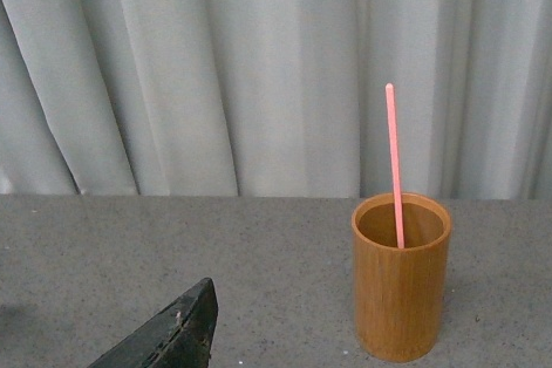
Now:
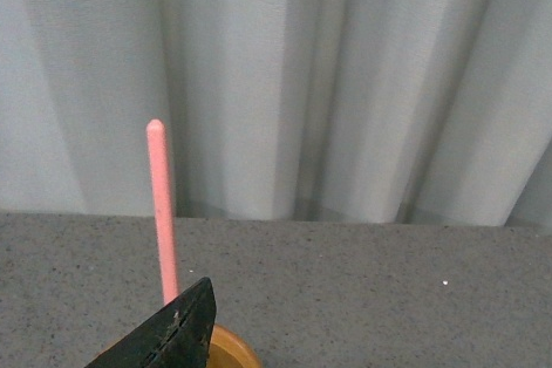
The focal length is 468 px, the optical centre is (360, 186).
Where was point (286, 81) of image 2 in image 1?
[439, 87]
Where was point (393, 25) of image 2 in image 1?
[506, 45]
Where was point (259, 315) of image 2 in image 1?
hidden
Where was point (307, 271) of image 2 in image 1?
[457, 219]
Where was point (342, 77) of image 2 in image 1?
[473, 88]
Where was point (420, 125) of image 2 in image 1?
[531, 112]
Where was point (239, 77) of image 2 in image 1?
[409, 88]
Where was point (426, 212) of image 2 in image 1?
[543, 193]
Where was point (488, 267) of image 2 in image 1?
out of view
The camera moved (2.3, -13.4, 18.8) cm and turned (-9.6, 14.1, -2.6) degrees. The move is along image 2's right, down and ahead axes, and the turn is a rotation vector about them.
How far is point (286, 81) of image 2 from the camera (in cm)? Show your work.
Same point in image 1: (439, 87)
Lens distortion: small
With the camera's turn undone = (439, 87) rotated by (9.6, -14.1, 2.6) degrees = (330, 4)
Parallax in y = 4 - 81 = -77 px
Pixels from centre = 4 - 186 = -182 px
Depth = (focal length * move down - pixels from centre * move ahead) / parallax = (468 * (-13.4) - (-182) * 18.8) / (-77) = (-6271.2 - (-3421.6)) / (-77) = -2849.6 / (-77) = 37.0 cm
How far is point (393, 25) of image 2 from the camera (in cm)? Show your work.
Same point in image 1: (506, 45)
Lens distortion: small
With the camera's turn undone = (506, 45) rotated by (9.6, -14.1, 2.6) degrees = (400, -33)
Parallax in y = -33 - 25 = -58 px
Pixels from centre = -33 - 186 = -219 px
Depth = (focal length * move down - pixels from centre * move ahead) / parallax = (468 * (-13.4) - (-219) * 18.8) / (-58) = (-6271.2 - (-4117.2)) / (-58) = -2154 / (-58) = 37.1 cm
